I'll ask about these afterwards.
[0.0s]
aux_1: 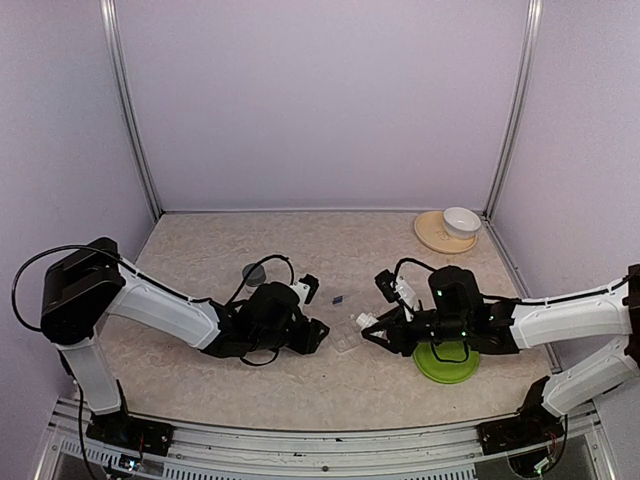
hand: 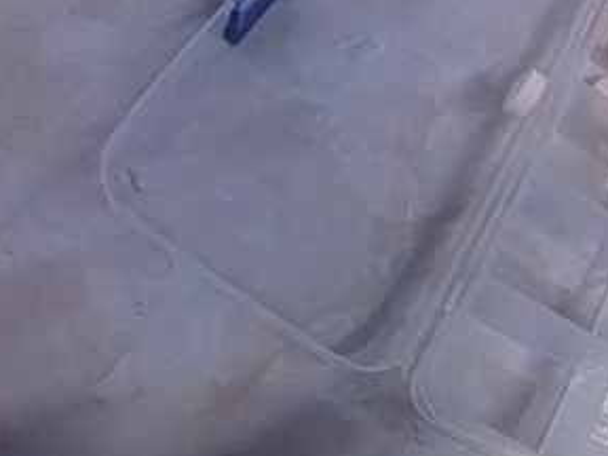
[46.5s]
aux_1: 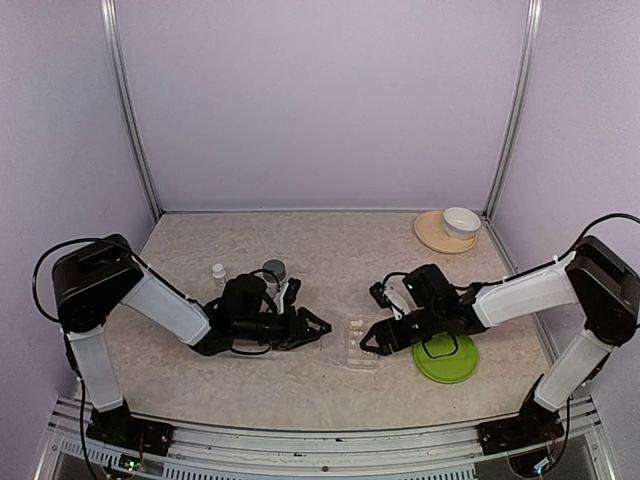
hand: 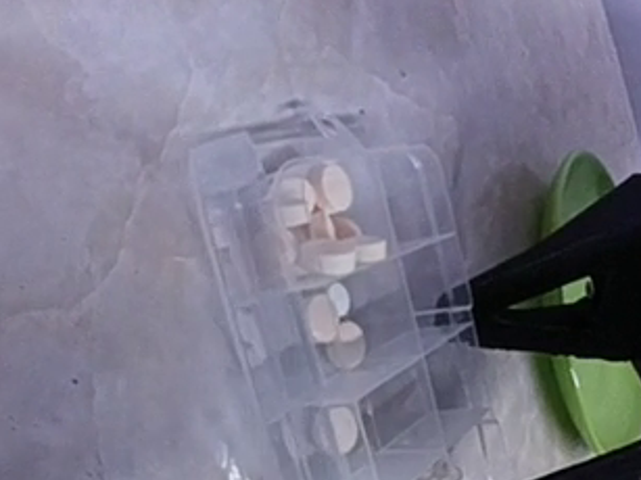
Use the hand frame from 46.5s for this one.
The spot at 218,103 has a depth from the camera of 16.1 cm.
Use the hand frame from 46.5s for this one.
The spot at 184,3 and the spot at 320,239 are 6.4 cm apart.
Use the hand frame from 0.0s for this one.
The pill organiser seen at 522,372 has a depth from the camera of 14.7 cm.
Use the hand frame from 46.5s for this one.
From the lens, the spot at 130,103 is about 14.1 cm away.
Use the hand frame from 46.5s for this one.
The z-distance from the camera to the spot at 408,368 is 19.6 cm.
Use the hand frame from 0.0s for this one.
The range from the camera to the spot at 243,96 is 16.1 cm.
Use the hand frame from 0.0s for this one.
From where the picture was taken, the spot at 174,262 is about 14.8 cm away.
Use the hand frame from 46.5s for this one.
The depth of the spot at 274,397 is 15.8 cm.
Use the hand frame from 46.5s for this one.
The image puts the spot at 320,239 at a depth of 17.6 cm.
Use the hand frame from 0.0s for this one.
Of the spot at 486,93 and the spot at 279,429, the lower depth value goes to the spot at 279,429.
